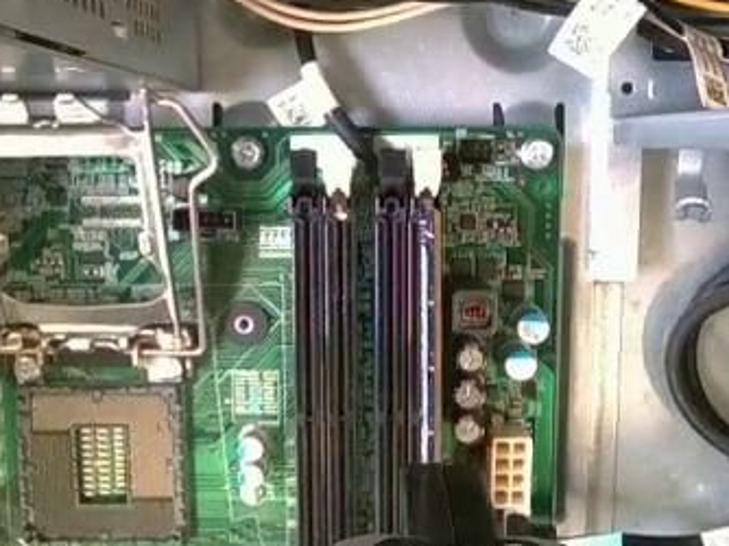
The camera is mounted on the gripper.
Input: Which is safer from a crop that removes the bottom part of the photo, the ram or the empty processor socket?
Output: the ram
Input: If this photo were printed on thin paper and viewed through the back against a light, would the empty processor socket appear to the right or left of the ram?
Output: right
